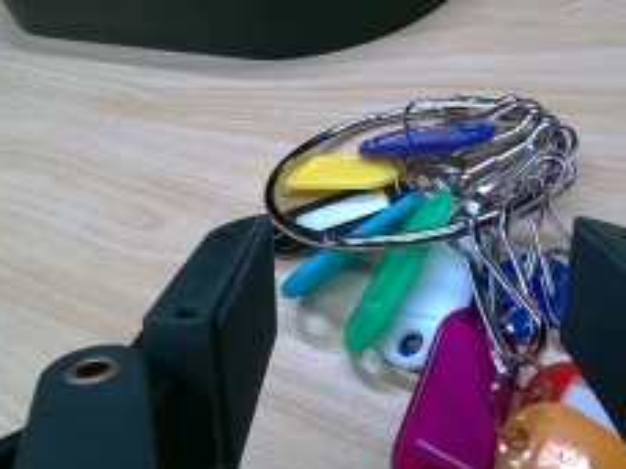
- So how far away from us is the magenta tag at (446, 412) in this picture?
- 121 mm
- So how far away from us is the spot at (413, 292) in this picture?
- 147 mm
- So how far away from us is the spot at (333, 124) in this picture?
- 219 mm
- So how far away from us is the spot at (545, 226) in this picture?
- 162 mm
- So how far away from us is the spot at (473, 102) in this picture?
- 193 mm
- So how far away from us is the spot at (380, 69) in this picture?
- 235 mm
